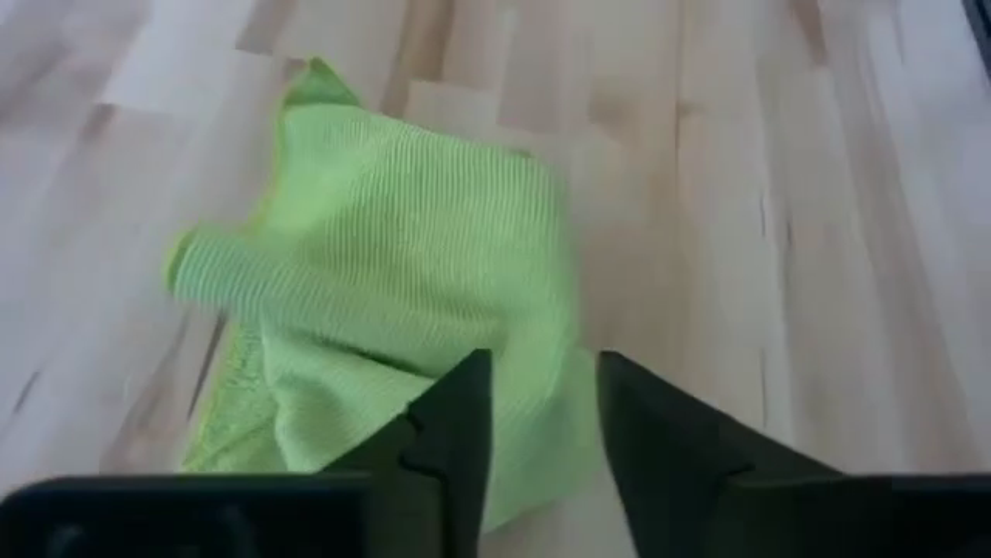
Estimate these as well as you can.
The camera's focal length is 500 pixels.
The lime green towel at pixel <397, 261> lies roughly 77 mm from the fingertips.
